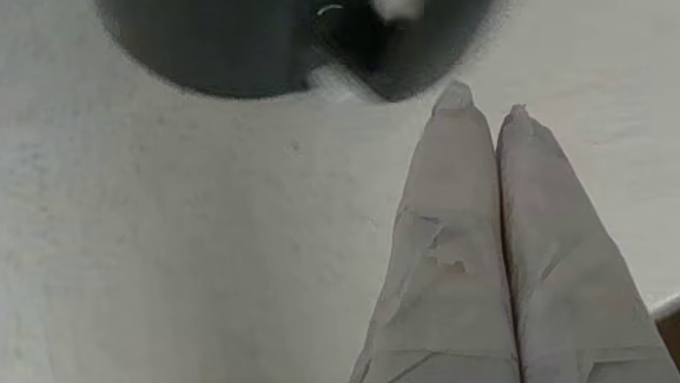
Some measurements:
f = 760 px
<question>please estimate depth for pixel x=213, y=230
[mm] No need to be exact.</question>
<answer>318 millimeters.</answer>
<question>What is the depth value of pixel x=235, y=256 in mm? No need to be exact.</question>
<answer>316 millimeters.</answer>
<question>Please tell me the depth of pixel x=72, y=219 as seen from the camera. [mm] No need to be exact.</question>
<answer>311 millimeters.</answer>
<question>Depth estimate for pixel x=187, y=213, please. [mm] No need to be exact.</question>
<answer>318 millimeters.</answer>
